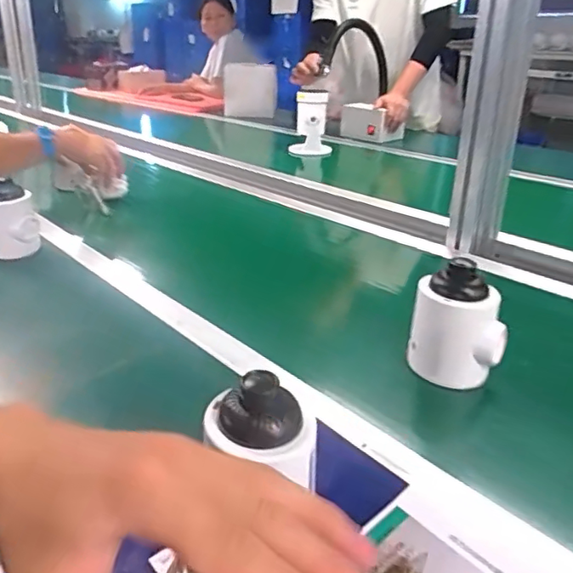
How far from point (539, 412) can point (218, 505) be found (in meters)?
0.480

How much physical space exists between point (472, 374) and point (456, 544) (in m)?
0.188

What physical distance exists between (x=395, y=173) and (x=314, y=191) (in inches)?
19.39

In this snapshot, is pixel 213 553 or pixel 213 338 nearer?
pixel 213 553

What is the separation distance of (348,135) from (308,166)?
180 millimetres

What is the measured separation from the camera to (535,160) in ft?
4.927

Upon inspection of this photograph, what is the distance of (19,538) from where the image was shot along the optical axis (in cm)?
19.5

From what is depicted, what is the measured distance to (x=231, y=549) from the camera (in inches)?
7.38

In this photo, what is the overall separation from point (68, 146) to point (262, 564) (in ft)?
3.378

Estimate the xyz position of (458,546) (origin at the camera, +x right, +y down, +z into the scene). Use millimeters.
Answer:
(113, 172, 401)

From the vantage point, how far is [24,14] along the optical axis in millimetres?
2001

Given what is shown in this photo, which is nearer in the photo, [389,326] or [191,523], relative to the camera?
[191,523]

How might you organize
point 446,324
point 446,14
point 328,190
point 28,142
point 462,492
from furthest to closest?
1. point 446,14
2. point 328,190
3. point 28,142
4. point 446,324
5. point 462,492

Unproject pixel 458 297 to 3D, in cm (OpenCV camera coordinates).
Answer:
(16.0, 0.7, 52.9)

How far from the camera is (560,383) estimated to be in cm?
61.9

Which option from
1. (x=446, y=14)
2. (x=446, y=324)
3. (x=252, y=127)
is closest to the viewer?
(x=446, y=324)

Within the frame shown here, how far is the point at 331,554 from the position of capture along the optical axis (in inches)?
8.10

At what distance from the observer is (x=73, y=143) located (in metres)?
1.034

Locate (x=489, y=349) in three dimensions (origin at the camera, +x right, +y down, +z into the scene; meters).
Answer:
(0.188, 0.056, 0.540)

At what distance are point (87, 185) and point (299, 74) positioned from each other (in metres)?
0.712

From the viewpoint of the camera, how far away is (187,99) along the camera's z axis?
8.332ft

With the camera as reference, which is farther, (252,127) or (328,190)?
(252,127)

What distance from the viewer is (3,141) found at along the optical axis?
2.801 ft
